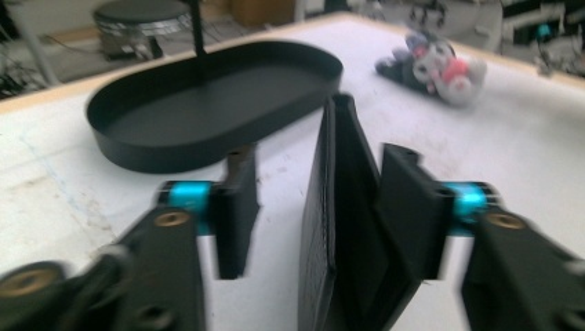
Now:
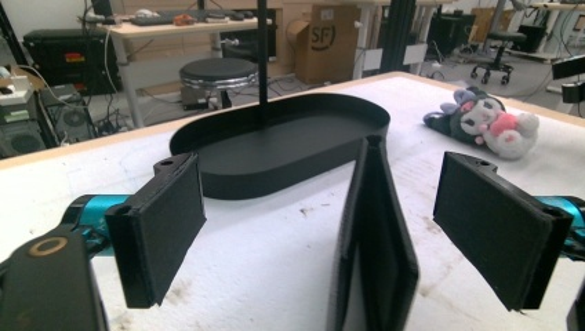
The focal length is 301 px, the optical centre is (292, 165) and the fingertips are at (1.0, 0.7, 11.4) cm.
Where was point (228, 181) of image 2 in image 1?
[167, 152]
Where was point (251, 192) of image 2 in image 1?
[196, 162]
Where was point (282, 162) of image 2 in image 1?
[230, 124]
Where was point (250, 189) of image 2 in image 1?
[194, 159]
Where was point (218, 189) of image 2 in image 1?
[156, 163]
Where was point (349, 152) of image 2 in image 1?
[302, 106]
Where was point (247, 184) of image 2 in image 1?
[191, 153]
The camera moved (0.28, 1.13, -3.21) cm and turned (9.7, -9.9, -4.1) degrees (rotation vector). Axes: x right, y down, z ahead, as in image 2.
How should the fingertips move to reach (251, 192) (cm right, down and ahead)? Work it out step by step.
Match in image 1: (196, 162)
Lens distortion: small
Without the rotation = (196, 162) rotated by (-9.7, 9.9, 4.1) degrees = (249, 208)
Shift in y = 208 - 192 = 16 px
Pixels from centre = 208 - 165 = 43 px
Depth = (focal length * move down - pixels from centre * move ahead) / shift = (301 * 1.13 - 43 * (-3.21)) / 16 = (340.13 - (-138.03)) / 16 = 478.16 / 16 = 29.9 cm
Right of the camera = (x - centre x) * depth / focal length = (251 - 292) * 29.9 / 301 = -4.1 cm
Down from the camera = (y - centre y) * depth / focal length = (192 - 165) * 29.9 / 301 = 2.7 cm
From the fingertips = (right, down, depth) - fingertips = (-4.1, 2.7, 29.9) - (1.0, 0.7, 11.4) = (-5.1, 2.0, 18.5) cm
Between the fingers? no
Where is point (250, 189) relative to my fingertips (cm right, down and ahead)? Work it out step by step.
Match in image 1: (194, 159)
Lens distortion: small
Without the rotation = (194, 159) rotated by (-9.7, 9.9, 4.1) degrees = (247, 205)
Shift in y = 205 - 189 = 16 px
Pixels from centre = 205 - 165 = 40 px
Depth = (focal length * move down - pixels from centre * move ahead) / shift = (301 * 1.13 - 40 * (-3.21)) / 16 = (340.13 - (-128.4)) / 16 = 468.53 / 16 = 29.3 cm
Right of the camera = (x - centre x) * depth / focal length = (250 - 292) * 29.3 / 301 = -4.1 cm
Down from the camera = (y - centre y) * depth / focal length = (189 - 165) * 29.3 / 301 = 2.3 cm
From the fingertips = (right, down, depth) - fingertips = (-4.1, 2.3, 29.3) - (1.0, 0.7, 11.4) = (-5.1, 1.6, 17.9) cm
Between the fingers? no
